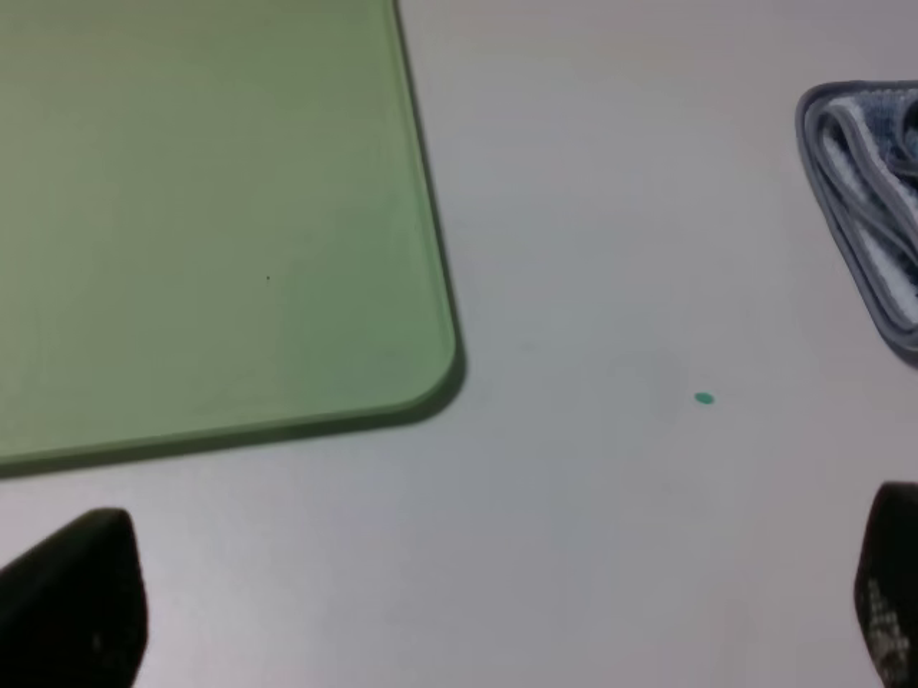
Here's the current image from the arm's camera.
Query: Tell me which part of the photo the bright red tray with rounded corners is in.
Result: The tray is green, not red; it's at the upper left.
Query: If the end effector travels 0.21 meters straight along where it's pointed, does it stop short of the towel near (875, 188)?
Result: yes
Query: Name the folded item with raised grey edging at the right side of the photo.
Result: A folded cloth or towel
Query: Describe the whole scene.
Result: A flat green tray-like object with a rounded corner lies on a pale, smooth surface at the upper left. A folded blue-grey and white cloth is partly in view at the right edge, with a small green speck on the surface near it. Dark gripper fingers show at the lower left and lower right.
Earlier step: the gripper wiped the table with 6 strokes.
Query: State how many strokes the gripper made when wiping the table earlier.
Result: 6 strokes
